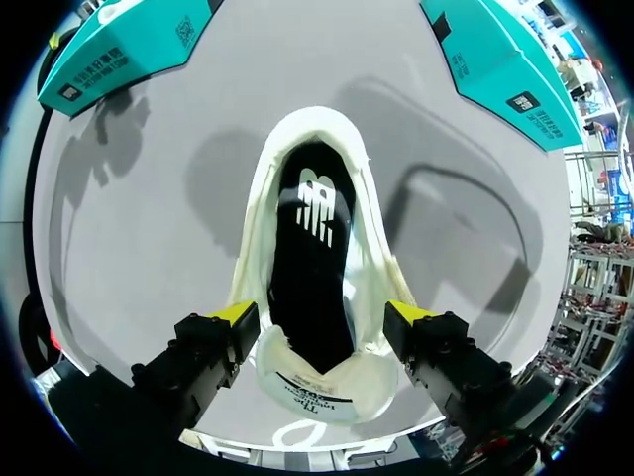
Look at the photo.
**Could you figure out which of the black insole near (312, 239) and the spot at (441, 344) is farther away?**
the black insole near (312, 239)

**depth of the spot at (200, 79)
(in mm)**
182 mm

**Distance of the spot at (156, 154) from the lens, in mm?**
181 mm

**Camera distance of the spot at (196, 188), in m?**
0.190 m

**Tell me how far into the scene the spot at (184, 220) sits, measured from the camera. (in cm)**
19.0 cm

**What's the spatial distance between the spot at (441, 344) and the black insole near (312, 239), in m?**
0.119 m

